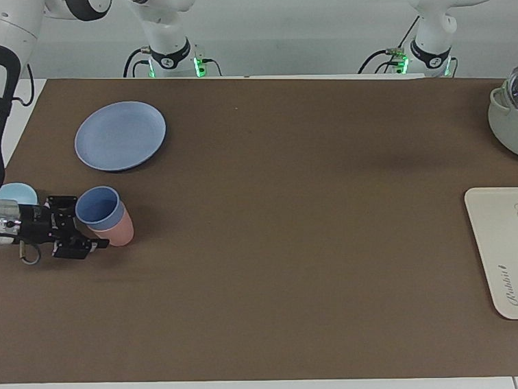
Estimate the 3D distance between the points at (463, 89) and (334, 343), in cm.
80.9
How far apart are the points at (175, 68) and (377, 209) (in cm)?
76.4
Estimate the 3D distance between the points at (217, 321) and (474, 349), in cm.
50.8
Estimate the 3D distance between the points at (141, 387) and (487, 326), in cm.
67.6
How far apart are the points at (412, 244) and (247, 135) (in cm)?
50.1
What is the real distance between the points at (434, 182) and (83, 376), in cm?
85.3
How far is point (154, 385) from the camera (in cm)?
77.4
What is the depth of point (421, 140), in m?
1.12
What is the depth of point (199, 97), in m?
1.20
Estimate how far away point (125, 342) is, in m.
0.82
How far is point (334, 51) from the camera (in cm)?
195.3
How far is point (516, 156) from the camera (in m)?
1.08
